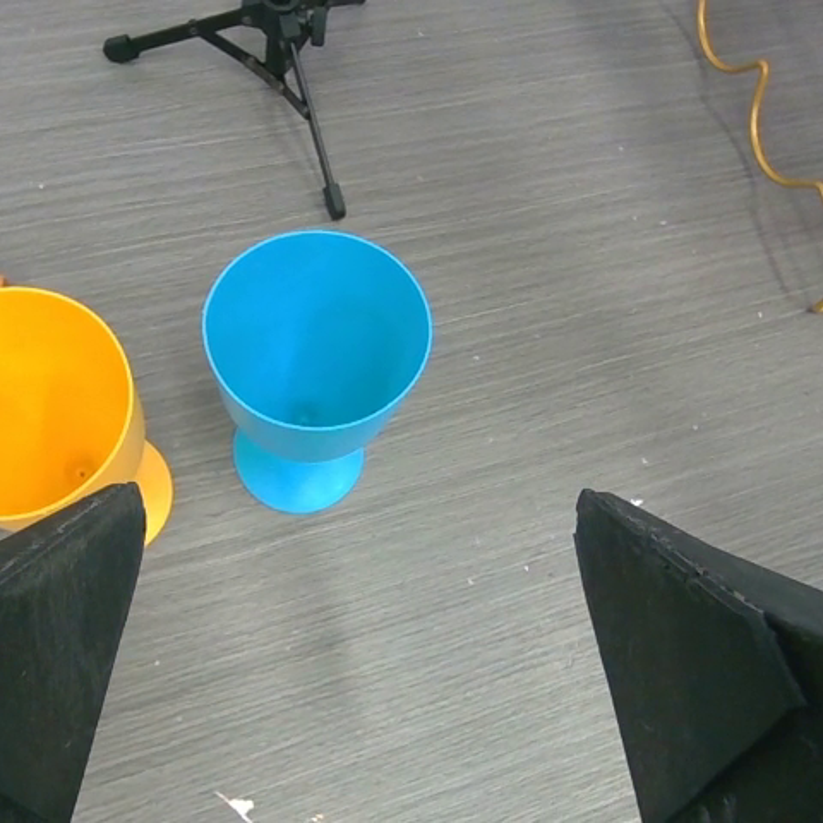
### How far is the blue cup laterally from where the fingertips are? Measure in cm. Tell me briefly.
For the blue cup: 2.0 centimeters left.

### What is the depth gap between the gripper fingertips and the blue cup, along the approach direction only? Measure in cm. Tell me briefly.
16.9 centimeters or so.

